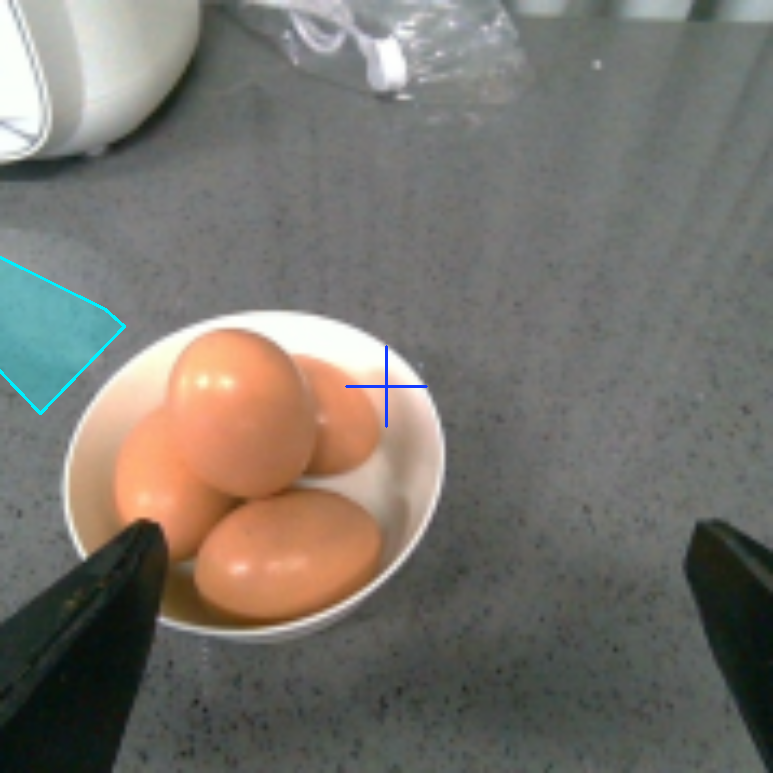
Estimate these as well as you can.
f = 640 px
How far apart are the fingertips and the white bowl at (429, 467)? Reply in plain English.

Around 10.2 centimetres, I'd say.

